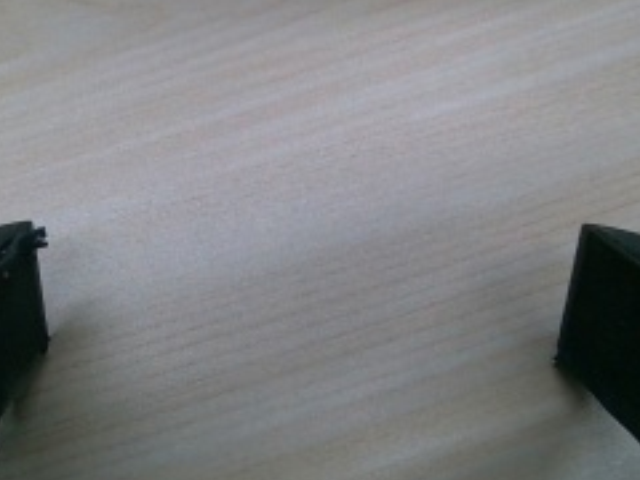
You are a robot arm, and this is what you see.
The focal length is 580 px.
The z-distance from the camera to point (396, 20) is 14 cm.
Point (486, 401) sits 10 cm from the camera.
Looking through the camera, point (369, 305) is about 11 cm away.
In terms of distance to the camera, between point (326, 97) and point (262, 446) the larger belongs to point (326, 97).
